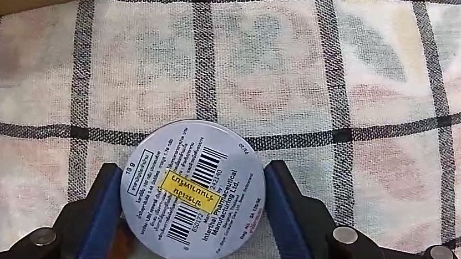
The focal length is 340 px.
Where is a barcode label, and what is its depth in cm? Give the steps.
Position in the image: (209, 160)
Endpoints: (199, 183), (216, 150)
Apparent span = √((216 - 199)² + (183 - 150)²) = 37 px
True span ≈ 1.2 cm
Depth = focal length · true span / apparent span = 340 · 1.2 / 37 = 11.0 cm
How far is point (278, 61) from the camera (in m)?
0.132
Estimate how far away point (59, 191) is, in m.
0.129
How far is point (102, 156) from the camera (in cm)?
13.0
